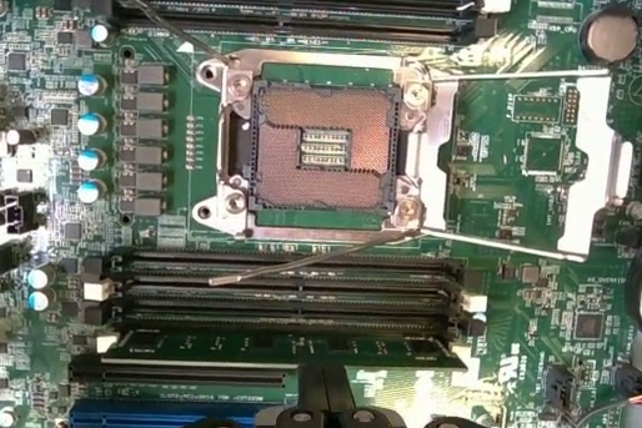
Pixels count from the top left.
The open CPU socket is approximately 86 millimeters in width.
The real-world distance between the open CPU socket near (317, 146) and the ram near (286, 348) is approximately 81 millimeters.
